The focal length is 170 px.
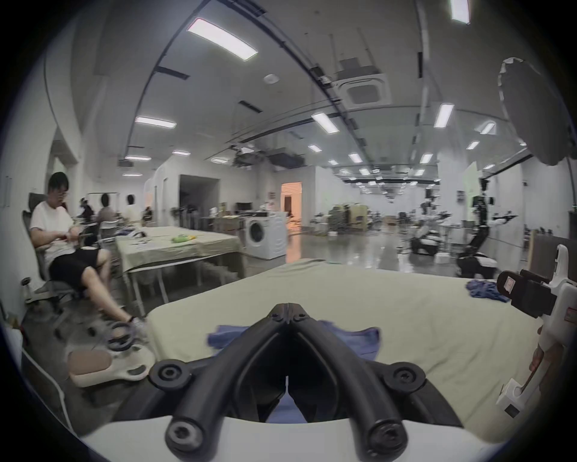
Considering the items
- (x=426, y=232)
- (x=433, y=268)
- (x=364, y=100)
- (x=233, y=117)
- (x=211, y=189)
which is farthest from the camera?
(x=211, y=189)

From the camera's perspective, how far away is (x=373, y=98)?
2531 mm

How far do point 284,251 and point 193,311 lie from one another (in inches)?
108.47

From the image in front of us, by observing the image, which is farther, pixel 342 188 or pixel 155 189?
pixel 342 188

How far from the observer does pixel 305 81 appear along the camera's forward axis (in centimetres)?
319.5

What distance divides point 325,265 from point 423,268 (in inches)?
94.87

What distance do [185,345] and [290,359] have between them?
45.0cm

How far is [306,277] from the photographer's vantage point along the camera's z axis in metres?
0.952

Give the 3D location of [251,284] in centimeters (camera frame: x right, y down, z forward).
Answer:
(-18.8, 26.8, 82.8)

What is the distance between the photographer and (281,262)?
2.817 metres

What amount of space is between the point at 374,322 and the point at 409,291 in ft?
1.174

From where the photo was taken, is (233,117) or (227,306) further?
(233,117)

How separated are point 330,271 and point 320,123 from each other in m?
4.552

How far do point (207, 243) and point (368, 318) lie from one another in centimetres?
138.9

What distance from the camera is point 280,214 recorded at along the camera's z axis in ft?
9.943

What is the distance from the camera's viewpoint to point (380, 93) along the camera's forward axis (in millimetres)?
2298

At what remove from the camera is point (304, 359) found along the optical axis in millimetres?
74

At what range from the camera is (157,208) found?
5.003m

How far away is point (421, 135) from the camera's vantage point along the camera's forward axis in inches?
179.40

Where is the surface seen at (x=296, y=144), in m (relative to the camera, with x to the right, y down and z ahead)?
(0.338, -3.782, 6.795)

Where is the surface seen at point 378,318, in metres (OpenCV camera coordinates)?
(0.315, 0.306, 0.497)

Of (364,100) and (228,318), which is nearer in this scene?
(228,318)

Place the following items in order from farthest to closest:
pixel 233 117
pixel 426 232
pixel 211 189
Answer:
1. pixel 211 189
2. pixel 233 117
3. pixel 426 232
